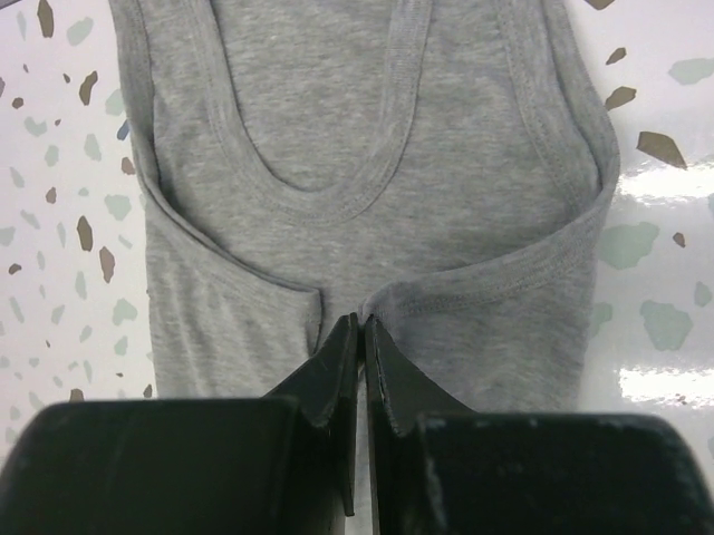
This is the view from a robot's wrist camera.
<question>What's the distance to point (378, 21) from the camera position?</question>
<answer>17.2 centimetres.</answer>
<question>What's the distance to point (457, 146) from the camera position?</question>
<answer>16.9 centimetres.</answer>
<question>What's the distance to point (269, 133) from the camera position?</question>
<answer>19.8 centimetres.</answer>
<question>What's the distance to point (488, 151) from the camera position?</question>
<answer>16.5 centimetres.</answer>
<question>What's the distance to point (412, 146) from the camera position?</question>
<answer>17.6 centimetres.</answer>
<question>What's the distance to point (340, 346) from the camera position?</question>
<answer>11.1 centimetres.</answer>
